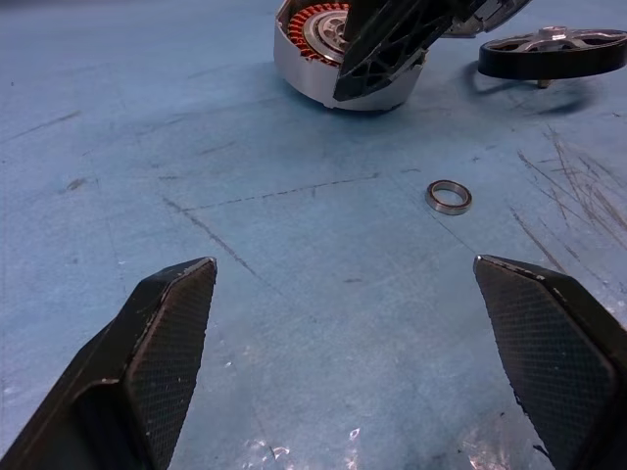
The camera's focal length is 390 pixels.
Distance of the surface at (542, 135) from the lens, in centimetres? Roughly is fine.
22
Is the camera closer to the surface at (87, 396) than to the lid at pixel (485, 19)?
Yes
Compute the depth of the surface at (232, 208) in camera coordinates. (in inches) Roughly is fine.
7
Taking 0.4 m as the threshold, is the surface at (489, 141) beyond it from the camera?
No
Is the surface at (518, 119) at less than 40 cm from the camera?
Yes
